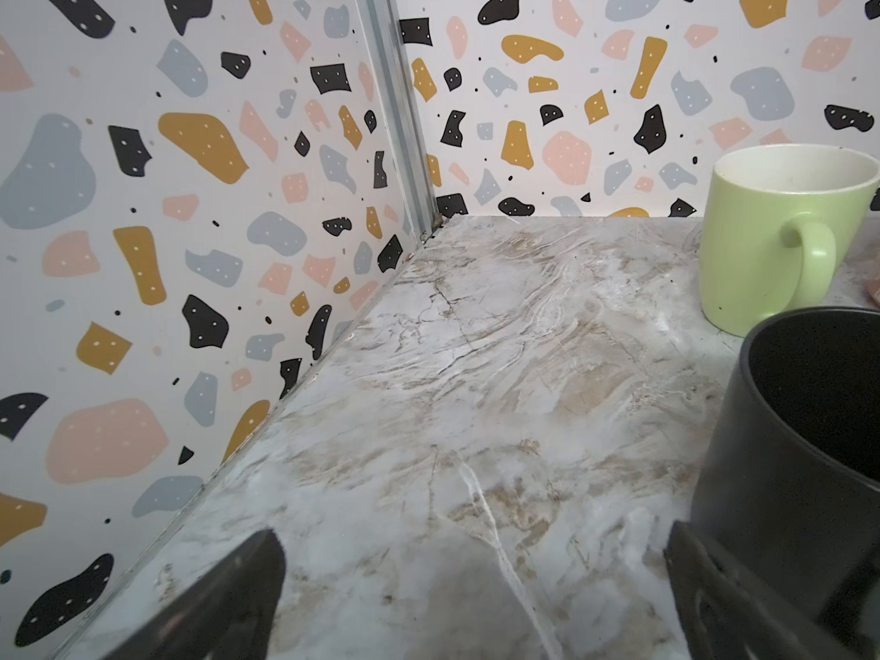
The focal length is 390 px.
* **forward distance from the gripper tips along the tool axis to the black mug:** 9 millimeters
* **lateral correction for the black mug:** right
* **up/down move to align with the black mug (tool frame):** up: 10 millimeters
